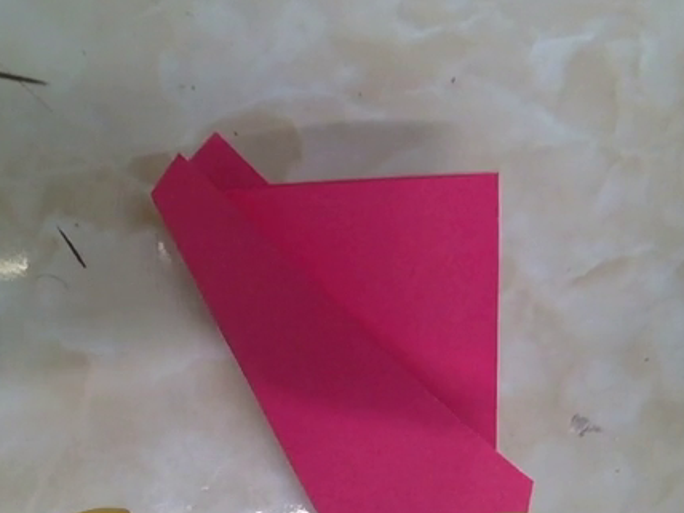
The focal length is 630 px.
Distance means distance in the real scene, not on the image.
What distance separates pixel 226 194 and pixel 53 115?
0.138ft

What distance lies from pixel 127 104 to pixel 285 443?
83mm

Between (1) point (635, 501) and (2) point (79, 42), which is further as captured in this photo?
(1) point (635, 501)

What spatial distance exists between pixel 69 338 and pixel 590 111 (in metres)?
0.15

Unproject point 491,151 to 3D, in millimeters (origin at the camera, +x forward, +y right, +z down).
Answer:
(173, 40, -28)

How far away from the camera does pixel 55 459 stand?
0.14 metres

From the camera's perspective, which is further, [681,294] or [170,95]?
[681,294]

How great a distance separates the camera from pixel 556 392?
0.609ft

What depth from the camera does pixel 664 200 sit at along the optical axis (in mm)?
196

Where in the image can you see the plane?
(366,353)

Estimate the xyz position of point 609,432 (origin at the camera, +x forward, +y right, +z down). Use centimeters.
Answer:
(19.4, 8.3, 5.4)

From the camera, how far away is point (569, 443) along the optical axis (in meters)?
0.19

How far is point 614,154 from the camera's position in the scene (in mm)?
188

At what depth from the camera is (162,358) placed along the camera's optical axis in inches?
5.64

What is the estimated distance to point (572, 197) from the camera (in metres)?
0.18

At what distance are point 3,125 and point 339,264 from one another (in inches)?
2.99

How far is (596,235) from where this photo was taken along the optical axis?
18.8cm
